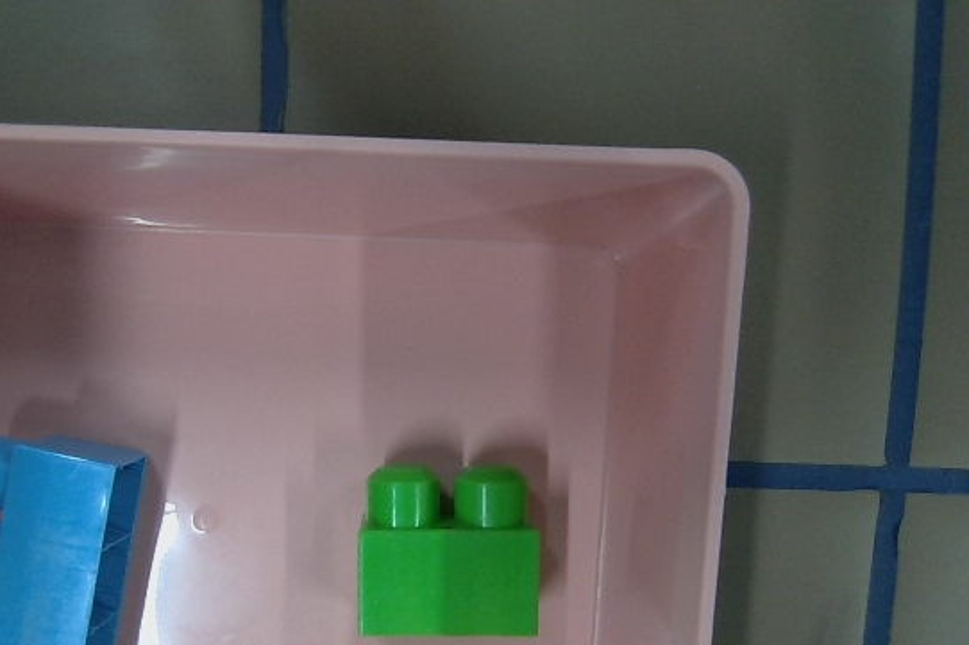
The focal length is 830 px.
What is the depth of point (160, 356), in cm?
31.6
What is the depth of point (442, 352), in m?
0.31
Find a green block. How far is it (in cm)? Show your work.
Location: (458, 576)
Edge pixels: (360, 551), (539, 551)
Span in the image = 539 - 360 = 179 px
True span ≈ 6.2 cm
Depth = focal length * true span / span in the image = 830 * 6.2 / 179 = 28.7 cm
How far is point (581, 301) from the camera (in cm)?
31.1
